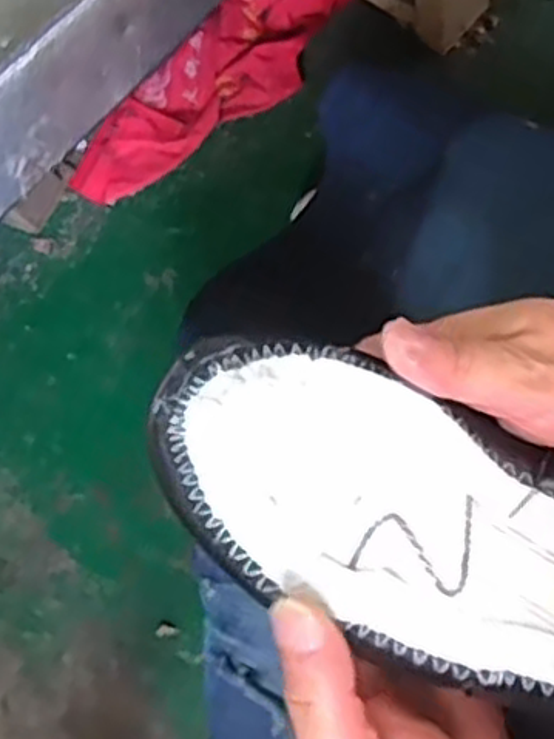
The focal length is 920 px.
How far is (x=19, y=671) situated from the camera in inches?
41.40

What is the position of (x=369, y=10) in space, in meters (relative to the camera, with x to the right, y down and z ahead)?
(0.119, -0.467, 1.132)

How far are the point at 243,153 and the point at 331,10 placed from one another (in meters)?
0.223

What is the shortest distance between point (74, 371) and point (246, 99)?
39.9 centimetres

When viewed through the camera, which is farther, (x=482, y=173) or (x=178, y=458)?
(x=482, y=173)

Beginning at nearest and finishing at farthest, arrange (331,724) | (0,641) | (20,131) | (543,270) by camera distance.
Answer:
(331,724), (20,131), (543,270), (0,641)

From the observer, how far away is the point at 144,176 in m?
1.172

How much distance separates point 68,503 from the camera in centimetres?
108.5

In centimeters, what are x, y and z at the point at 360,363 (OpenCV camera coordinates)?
(3.0, -0.3, 33.2)

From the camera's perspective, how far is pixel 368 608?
32.0 cm

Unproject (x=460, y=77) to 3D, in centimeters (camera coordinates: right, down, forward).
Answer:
(23.9, -37.8, 113.7)

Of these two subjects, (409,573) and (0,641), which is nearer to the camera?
(409,573)

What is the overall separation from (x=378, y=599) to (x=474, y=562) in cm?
3.5

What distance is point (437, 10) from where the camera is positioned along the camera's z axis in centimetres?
101.9

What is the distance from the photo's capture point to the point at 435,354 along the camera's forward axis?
327 millimetres

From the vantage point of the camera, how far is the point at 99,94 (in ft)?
1.367

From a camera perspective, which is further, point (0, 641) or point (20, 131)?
point (0, 641)

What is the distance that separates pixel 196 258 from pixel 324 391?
32.86 inches

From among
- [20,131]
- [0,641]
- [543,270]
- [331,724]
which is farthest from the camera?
[0,641]

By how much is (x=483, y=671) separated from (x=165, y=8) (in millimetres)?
305

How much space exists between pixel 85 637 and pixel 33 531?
12.6cm

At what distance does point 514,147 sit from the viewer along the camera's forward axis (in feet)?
1.776

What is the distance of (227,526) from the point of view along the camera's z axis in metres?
0.327
